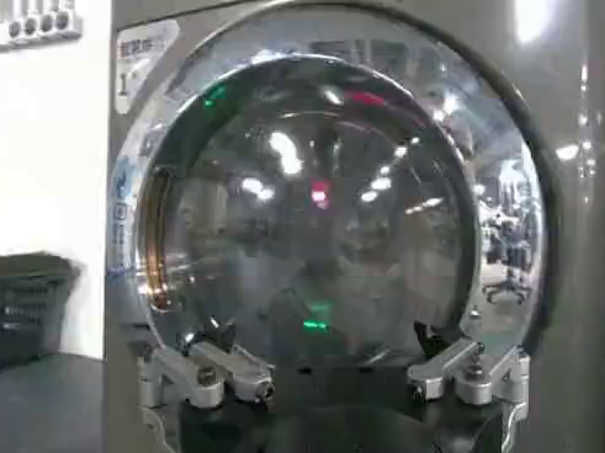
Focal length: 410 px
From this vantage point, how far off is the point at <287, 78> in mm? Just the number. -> 499
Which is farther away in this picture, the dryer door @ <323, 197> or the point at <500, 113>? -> dryer door @ <323, 197>
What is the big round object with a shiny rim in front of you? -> It is the door of a large washer or dryer.
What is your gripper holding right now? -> Nothing
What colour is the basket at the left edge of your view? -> Dark grey or black
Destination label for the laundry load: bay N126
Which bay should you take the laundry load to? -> The laundry load should go to bay N126.
